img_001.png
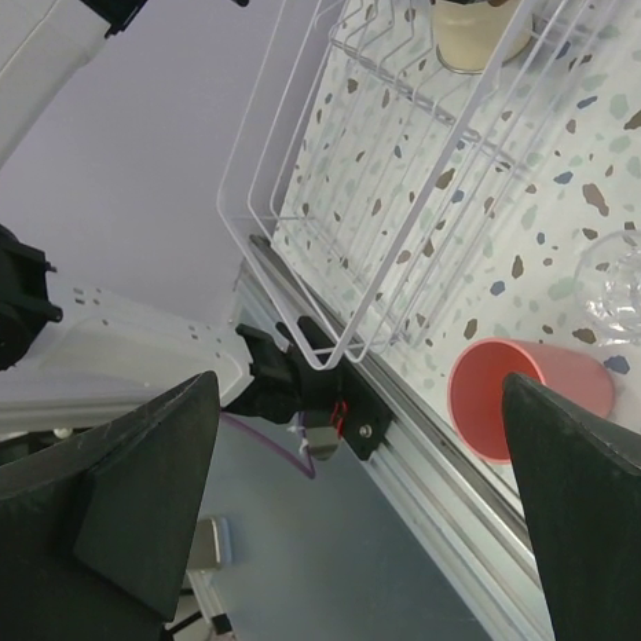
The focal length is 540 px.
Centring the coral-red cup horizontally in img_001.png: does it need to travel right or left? Left.
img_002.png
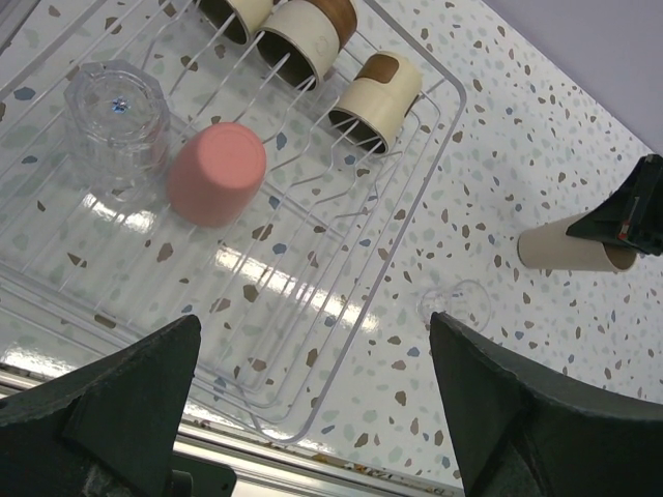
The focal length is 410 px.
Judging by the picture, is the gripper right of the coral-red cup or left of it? Right.
